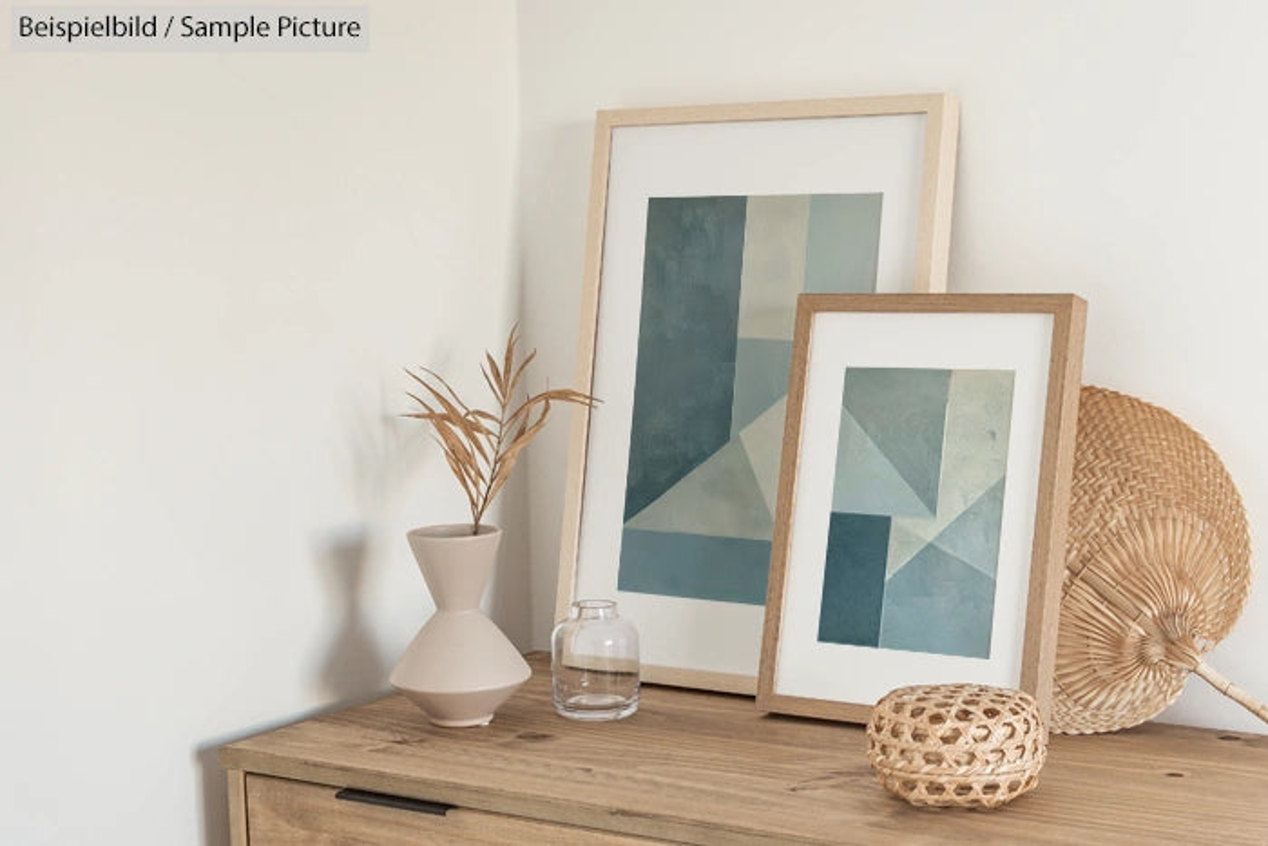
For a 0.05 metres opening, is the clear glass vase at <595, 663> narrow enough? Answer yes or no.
No.
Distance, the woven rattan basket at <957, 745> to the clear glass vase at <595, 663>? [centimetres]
Approximately 52.2 centimetres.
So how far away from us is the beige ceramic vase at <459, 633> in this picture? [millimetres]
It's about 2456 millimetres away.
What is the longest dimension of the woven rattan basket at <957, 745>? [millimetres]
Somewhere around 179 millimetres.
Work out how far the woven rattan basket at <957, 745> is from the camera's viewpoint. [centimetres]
The camera is 214.4 centimetres from the woven rattan basket at <957, 745>.
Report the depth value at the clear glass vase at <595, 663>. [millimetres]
Around 2510 millimetres.
